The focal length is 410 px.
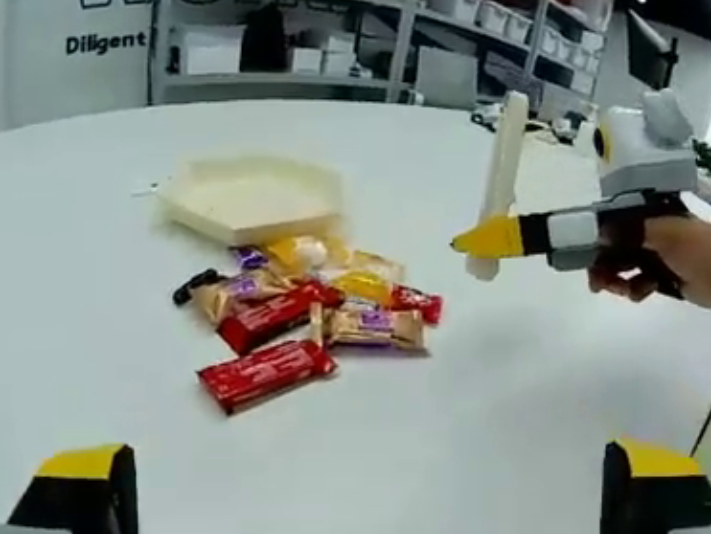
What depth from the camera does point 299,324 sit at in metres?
0.302

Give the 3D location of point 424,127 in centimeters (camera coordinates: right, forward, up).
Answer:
(18.5, 104.4, 38.0)

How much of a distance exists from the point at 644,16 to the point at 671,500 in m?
6.397

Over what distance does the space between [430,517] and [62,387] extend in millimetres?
242

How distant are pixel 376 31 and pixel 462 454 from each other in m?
3.149

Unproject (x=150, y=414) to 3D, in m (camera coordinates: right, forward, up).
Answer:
(-0.125, 0.211, -0.088)

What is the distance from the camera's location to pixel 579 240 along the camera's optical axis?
221 mm

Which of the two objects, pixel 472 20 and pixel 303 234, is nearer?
pixel 303 234

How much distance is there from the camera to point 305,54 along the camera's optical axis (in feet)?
7.717

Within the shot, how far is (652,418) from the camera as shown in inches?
9.97

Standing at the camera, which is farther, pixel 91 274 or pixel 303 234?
pixel 303 234

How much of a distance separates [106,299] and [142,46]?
249.6 cm

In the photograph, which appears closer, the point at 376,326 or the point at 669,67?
the point at 376,326

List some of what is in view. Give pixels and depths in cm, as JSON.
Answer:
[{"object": "shallow cream tray", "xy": [252, 194], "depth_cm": 48.3}]

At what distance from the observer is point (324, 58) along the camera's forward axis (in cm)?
242.4

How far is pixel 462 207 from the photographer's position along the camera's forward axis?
565mm

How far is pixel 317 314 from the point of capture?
295 mm

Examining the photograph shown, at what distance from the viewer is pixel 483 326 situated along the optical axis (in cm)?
33.4
